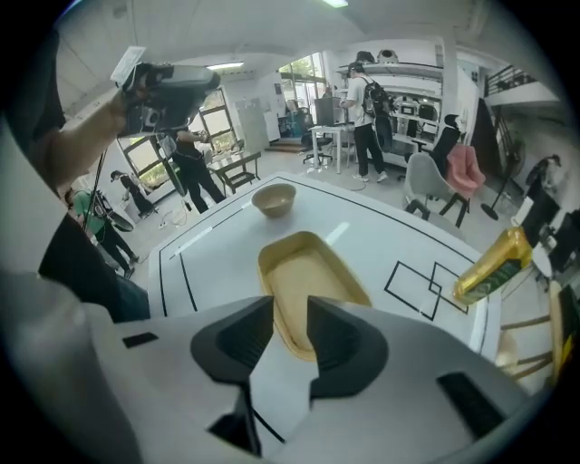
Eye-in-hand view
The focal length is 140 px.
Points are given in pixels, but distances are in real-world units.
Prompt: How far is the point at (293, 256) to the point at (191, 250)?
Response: 27.7 cm

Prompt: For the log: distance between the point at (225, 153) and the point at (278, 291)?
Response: 493.3 cm

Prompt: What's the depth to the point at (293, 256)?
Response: 25.0 cm

